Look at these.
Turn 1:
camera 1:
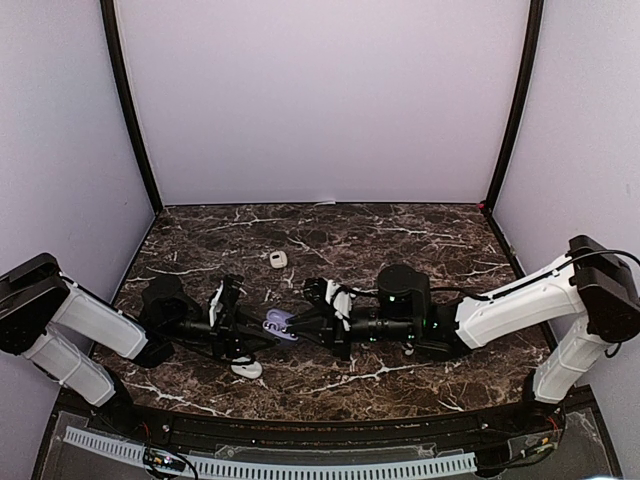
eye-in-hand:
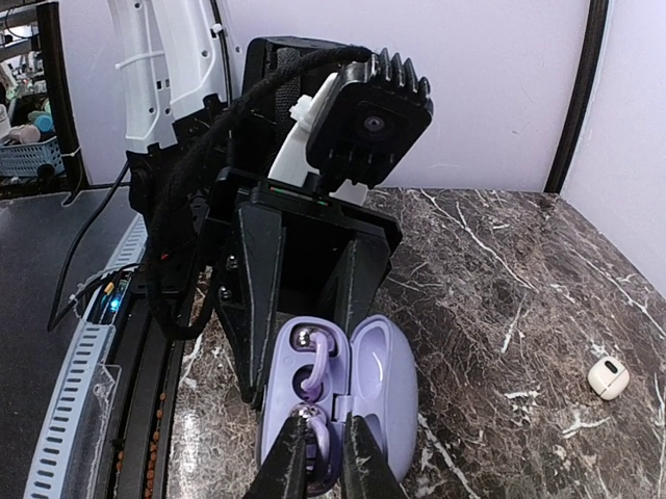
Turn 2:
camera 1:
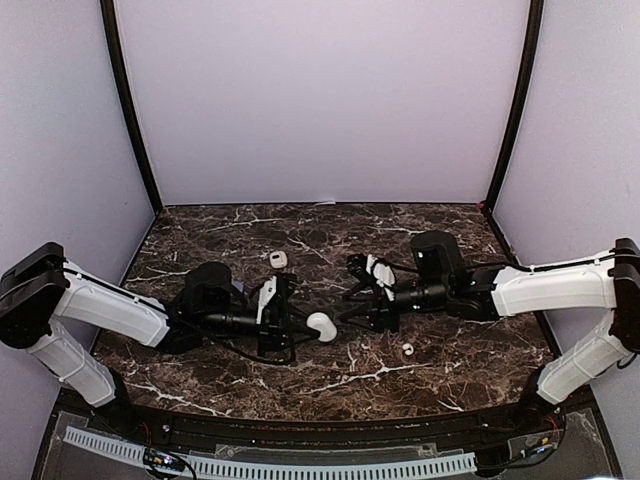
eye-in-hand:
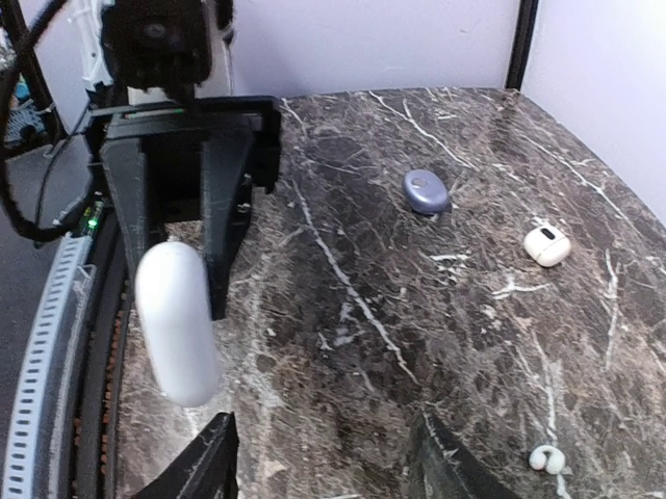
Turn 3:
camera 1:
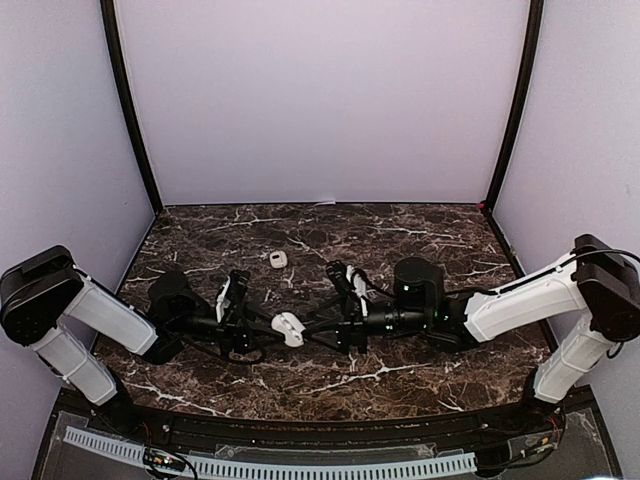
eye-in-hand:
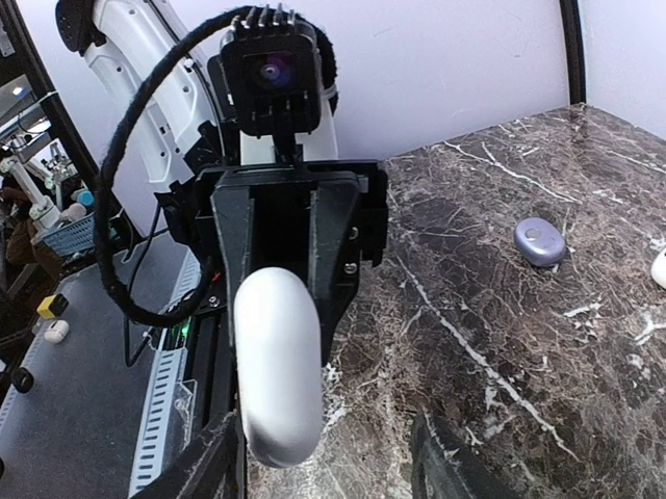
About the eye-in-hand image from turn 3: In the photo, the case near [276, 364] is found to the left of the gripper.
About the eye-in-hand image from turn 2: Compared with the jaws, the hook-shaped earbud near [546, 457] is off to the right.
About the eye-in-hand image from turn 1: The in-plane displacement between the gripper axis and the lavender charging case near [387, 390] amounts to 1.9 centimeters right and 0.6 centimeters up.
